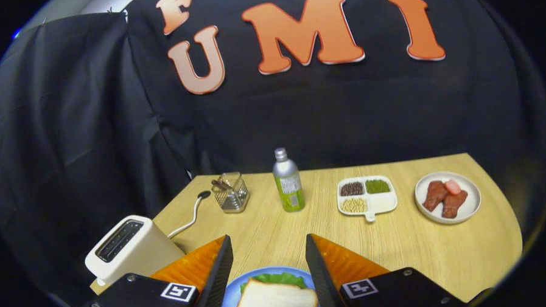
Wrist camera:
Prompt: Pick the farther one: the spot at (153,79) or the wooden table located at (420,251).
(A) the wooden table located at (420,251)
(B) the spot at (153,79)
Response: (B) the spot at (153,79)

Prompt: The green bottle located at (288,180) and the toaster located at (128,250): distance?
(A) 9cm
(B) 19cm
(C) 39cm
Response: (C) 39cm

Prompt: How much distance separates the camera from the leafy greens located at (279,279)?
(A) 30cm
(B) 54cm
Response: (A) 30cm

Prompt: Estimate the distance between the camera and the green bottle located at (288,180).
(A) 47cm
(B) 12cm
(C) 6cm
(D) 23cm
Response: (A) 47cm

Prompt: Could you estimate how far the toaster located at (128,250) is from the camera?
(A) 12cm
(B) 25cm
Response: (B) 25cm

Prompt: Next: the spot at (138,31) or the spot at (276,217), which is closer to the camera?
(A) the spot at (138,31)
(B) the spot at (276,217)
Response: (B) the spot at (276,217)

